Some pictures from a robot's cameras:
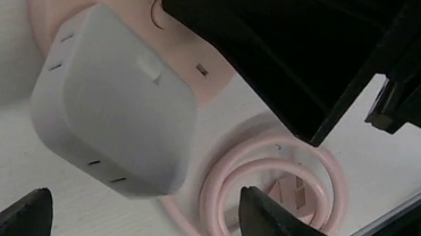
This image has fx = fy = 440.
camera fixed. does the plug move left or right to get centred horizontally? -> right
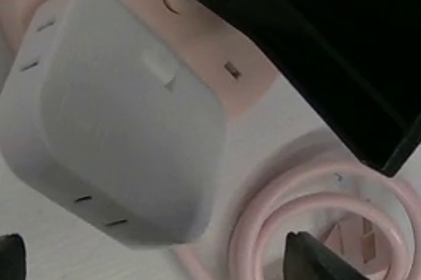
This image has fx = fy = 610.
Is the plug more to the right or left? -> left
